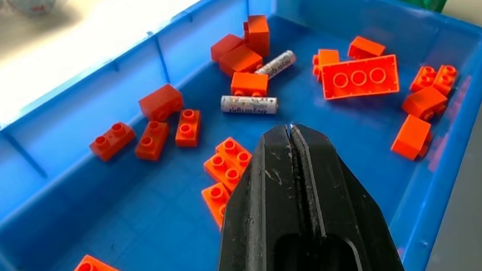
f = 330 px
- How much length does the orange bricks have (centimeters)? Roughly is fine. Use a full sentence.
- Taking its longest dimension, the orange bricks measure about 6 cm.
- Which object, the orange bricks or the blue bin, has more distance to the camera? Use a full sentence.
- Comparing how far the orange bricks and the blue bin are from the camera, the farther is the orange bricks.
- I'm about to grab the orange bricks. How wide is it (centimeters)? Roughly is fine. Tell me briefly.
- The width of the orange bricks is 3 cm.
